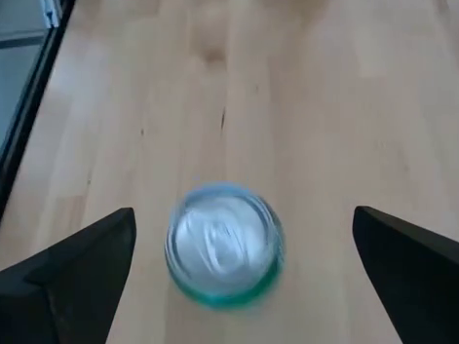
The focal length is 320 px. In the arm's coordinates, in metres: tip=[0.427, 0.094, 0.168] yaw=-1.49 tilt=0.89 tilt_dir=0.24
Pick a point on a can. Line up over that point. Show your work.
Can: pixel (225, 245)
Going straight down, the gripper lands at: (258, 258)
Offset right in the picture: about -0.016 m
Offset up in the picture: about 0.006 m
Picture right, in the arm's axes = (cos(yaw), sin(yaw)) = (cos(-1.49), sin(-1.49)) = (0.081, -0.997)
Picture up, in the arm's axes = (-sin(yaw), cos(yaw)) = (0.997, 0.081)
Move = offset right * picture right + offset up * picture up = -0.016 * (0.081, -0.997) + 0.006 * (0.997, 0.081) = (0.005, 0.016) m
New position = tip + move = (0.427, 0.094) + (0.005, 0.016) = (0.432, 0.110) m
Length of the move = sqrt(0.005^2 + 0.016^2) = 0.017 m
Already lined up (within 0.02 m)? 0.017 < 0.02, so yes
